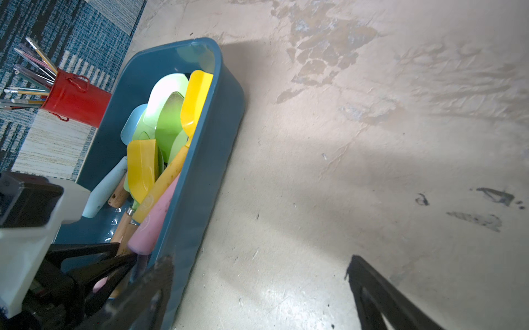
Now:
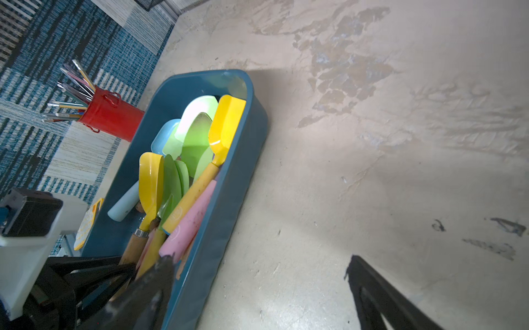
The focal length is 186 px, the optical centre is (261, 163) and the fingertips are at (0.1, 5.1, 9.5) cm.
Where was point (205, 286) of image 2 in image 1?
[182, 276]
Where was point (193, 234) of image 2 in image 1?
[162, 223]
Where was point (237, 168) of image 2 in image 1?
[209, 150]
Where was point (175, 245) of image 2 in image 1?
[145, 236]
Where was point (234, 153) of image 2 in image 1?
[202, 133]
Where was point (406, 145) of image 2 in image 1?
[390, 114]
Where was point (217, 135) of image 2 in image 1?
[189, 116]
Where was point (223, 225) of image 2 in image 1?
[196, 212]
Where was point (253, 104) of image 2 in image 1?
[225, 78]
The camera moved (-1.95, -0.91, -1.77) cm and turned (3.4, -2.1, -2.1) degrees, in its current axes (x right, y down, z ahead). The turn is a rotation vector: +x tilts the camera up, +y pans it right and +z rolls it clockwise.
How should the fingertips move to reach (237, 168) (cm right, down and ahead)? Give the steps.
Match in image 1: (209, 150)
Lens distortion: small
Without the rotation = (209, 150) rotated by (-3.4, 2.1, 2.1) degrees = (217, 159)
Shift in x = 217 − 237 = -20 px
Pixels from centre = 217 − 261 = -44 px
Depth = (focal length × move right − pixels from centre × move ahead) ÷ shift = (186 × (-1.95) − (-44) × (-1.77)) ÷ (-20) = (-362.7 − 77.88) ÷ (-20) = -440.58 ÷ (-20) = 22.0 cm
Right of the camera = (x − centre x) × depth ÷ focal length = (237 − 261) × 22.0 ÷ 186 = -2.8 cm
Down from the camera = (y − centre y) × depth ÷ focal length = (168 − 163) × 22.0 ÷ 186 = 0.6 cm
Offset = (right, down, depth) − fingertips = (-2.8, 0.6, 22.0) − (0.1, 5.1, 9.5) = (-2.9, -4.5, 12.5) cm
Would closing now pinch that exact spot? no
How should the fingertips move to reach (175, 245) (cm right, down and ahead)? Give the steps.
Match in image 1: (145, 236)
Lens distortion: small
Without the rotation = (145, 236) rotated by (-3.4, 2.1, 2.1) degrees = (149, 243)
Shift in x = 149 − 175 = -26 px
Pixels from centre = 149 − 261 = -112 px
Depth = (focal length × move right − pixels from centre × move ahead) ÷ shift = (186 × (-1.95) − (-112) × (-1.77)) ÷ (-26) = (-362.7 − 198.24) ÷ (-26) = -560.94 ÷ (-26) = 21.6 cm
Right of the camera ≈ -10.1 cm
Down from the camera ≈ 8.9 cm
Offset = (right, down, depth) − fingertips = (-10.1, 8.9, 21.6) − (0.1, 5.1, 9.5) = (-10.2, 3.8, 12.1) cm
Would closing now pinch that exact spot? no
